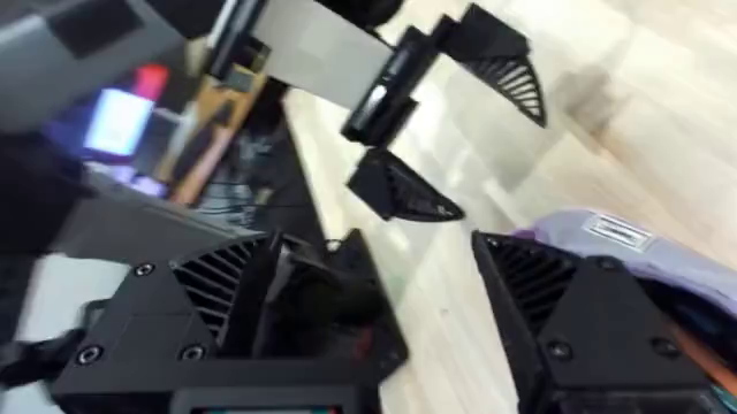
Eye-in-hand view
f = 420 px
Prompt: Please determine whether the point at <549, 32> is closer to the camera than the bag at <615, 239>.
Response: No

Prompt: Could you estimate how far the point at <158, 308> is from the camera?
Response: 12.2 centimetres

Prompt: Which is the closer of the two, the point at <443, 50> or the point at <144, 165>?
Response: The point at <443, 50>

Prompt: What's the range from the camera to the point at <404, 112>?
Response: 36.6 centimetres

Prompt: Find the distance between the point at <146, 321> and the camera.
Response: 11.8 centimetres

